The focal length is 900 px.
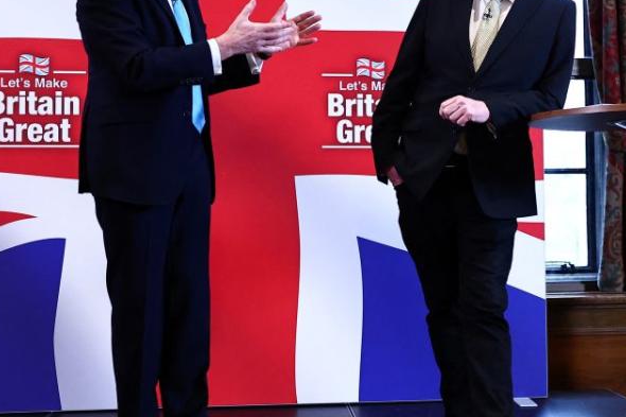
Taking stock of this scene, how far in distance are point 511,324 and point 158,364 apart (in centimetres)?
163

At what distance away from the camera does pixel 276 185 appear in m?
3.33

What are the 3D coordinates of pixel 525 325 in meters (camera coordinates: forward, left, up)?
(3.44, -0.80, -0.44)

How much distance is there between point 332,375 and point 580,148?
1706mm

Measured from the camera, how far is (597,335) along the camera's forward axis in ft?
11.9

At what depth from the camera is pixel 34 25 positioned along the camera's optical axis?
3238mm

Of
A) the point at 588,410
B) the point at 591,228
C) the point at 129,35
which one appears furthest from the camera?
the point at 591,228

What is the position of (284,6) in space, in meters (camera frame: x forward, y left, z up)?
(2.32, 0.07, 0.52)

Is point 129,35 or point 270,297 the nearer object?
point 129,35

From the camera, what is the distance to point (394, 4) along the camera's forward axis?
11.2 feet

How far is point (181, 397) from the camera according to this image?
2.30 metres

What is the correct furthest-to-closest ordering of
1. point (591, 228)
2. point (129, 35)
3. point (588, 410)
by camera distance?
point (591, 228), point (588, 410), point (129, 35)

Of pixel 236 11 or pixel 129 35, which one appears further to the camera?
pixel 236 11

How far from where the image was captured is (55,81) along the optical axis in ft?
10.7

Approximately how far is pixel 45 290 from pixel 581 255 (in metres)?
2.40

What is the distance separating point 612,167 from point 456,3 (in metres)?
1.74

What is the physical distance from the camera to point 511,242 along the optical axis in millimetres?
2308

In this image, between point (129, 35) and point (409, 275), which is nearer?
point (129, 35)

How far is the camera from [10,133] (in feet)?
10.6

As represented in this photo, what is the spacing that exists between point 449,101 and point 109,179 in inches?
32.7

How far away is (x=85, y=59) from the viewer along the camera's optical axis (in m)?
3.27

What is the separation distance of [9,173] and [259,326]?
3.48ft

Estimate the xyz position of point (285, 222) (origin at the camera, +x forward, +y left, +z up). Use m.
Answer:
(3.33, 0.10, -0.05)
